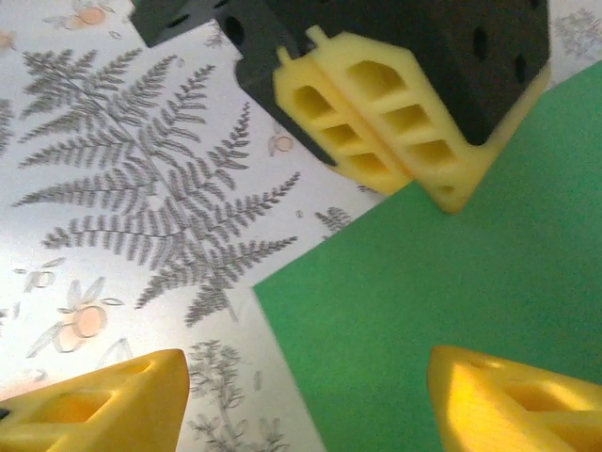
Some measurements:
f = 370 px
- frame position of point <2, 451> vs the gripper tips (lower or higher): lower
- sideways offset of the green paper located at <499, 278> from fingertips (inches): right: 2.1
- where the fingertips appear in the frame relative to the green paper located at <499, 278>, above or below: below
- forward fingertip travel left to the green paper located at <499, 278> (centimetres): 1.7
